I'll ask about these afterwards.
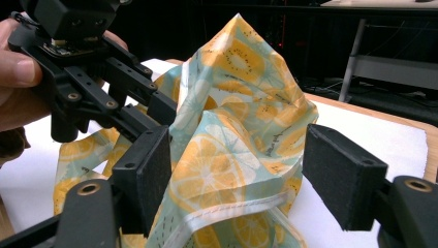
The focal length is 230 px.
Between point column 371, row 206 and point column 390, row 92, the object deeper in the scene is point column 390, row 92.
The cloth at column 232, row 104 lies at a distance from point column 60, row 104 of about thirteen centimetres.
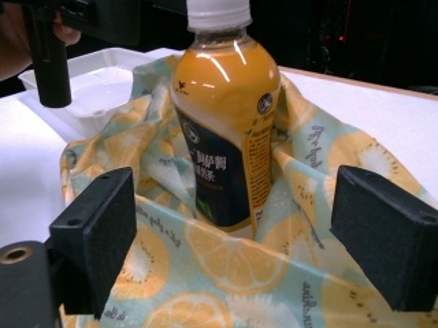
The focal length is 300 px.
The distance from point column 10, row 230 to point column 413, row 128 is forty-two centimetres.
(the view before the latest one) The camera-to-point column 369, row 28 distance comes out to one hundred fifty-one centimetres.
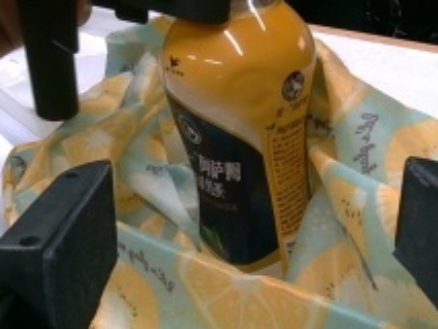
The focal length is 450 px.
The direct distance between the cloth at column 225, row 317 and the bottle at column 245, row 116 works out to seven centimetres.
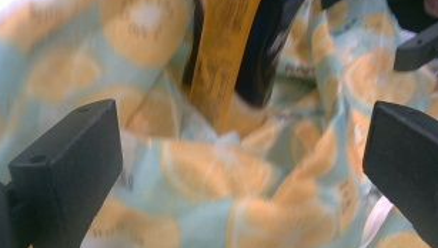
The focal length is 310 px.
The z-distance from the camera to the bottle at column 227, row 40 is fifteen centimetres.
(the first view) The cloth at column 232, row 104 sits nineteen centimetres from the camera.
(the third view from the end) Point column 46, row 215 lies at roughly twenty-seven centimetres from the camera.
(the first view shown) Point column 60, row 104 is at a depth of fifteen centimetres.
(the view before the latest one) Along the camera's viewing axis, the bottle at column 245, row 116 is sixteen centimetres out.
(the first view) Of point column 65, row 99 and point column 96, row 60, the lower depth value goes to point column 65, row 99.
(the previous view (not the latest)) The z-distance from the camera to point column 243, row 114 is sixteen centimetres.
